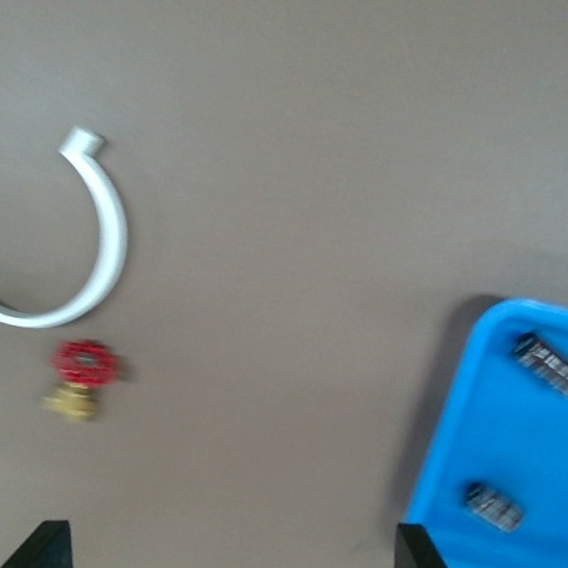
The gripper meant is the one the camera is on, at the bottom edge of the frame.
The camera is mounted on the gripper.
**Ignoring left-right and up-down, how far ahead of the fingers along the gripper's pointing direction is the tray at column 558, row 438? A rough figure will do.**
roughly 34 centimeters

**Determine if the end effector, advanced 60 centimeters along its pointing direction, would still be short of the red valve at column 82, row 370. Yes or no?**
no

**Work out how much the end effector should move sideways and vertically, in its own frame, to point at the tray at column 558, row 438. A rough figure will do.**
right: 28 centimeters, then down: 5 centimeters

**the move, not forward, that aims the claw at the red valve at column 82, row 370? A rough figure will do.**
left: 15 centimeters, then up: 1 centimeter

